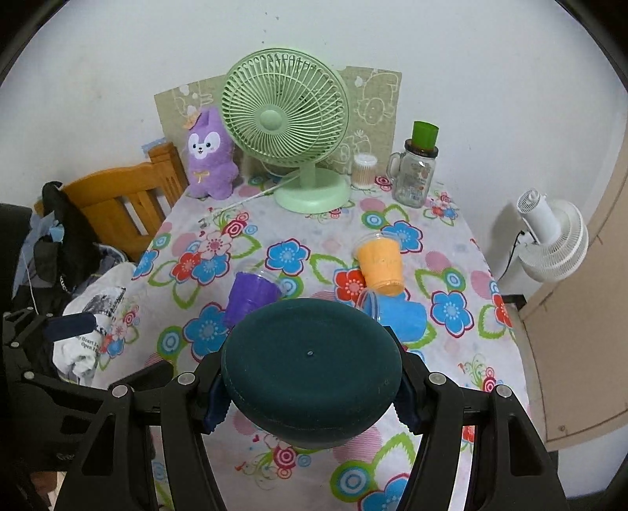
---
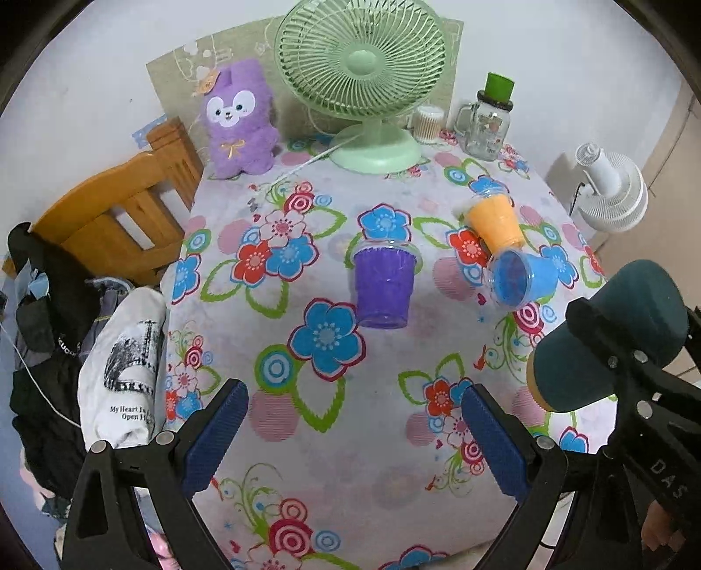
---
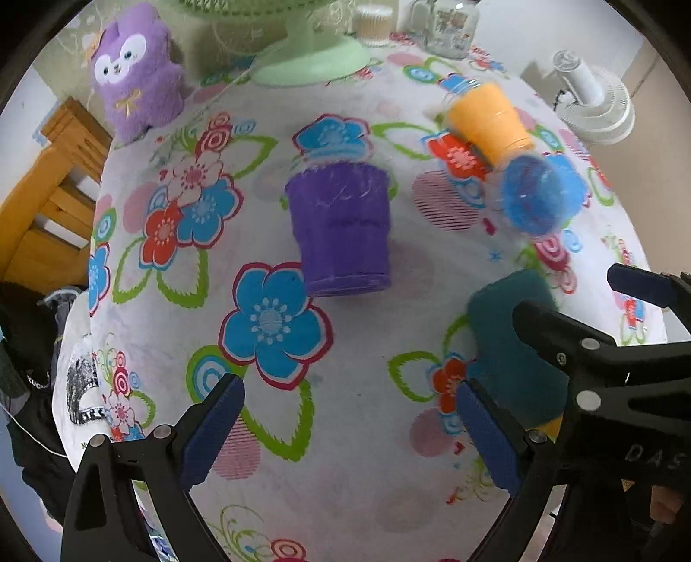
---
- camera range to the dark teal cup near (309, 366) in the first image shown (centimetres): 7.2
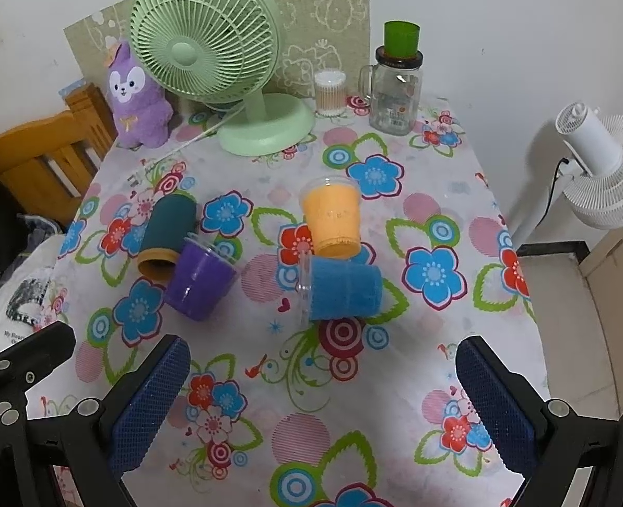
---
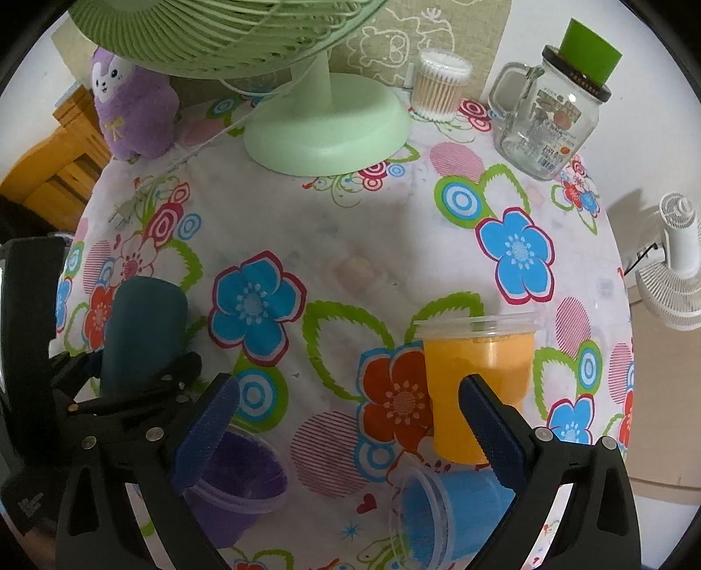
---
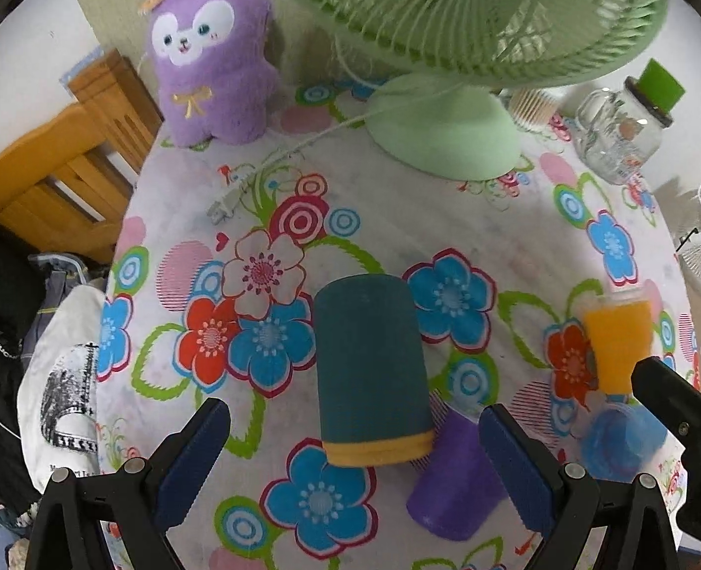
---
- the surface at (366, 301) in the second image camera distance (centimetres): 26.6
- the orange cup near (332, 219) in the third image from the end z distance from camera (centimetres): 35.7
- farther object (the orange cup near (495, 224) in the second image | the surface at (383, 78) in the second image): orange cup near (495, 224) in the second image
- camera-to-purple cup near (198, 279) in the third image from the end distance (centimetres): 33.3
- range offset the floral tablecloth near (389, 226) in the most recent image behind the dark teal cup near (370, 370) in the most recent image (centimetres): 9.1
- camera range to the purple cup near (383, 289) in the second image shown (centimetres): 26.3
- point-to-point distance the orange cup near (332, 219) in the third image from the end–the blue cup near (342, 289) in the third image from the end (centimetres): 8.9
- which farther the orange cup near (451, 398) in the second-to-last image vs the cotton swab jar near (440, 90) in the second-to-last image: cotton swab jar
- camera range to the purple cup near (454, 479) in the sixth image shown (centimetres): 13.1
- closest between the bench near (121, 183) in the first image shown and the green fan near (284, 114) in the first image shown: green fan
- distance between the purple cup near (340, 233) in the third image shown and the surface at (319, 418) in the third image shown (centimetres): 12.6
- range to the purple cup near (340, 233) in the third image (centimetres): 14.2
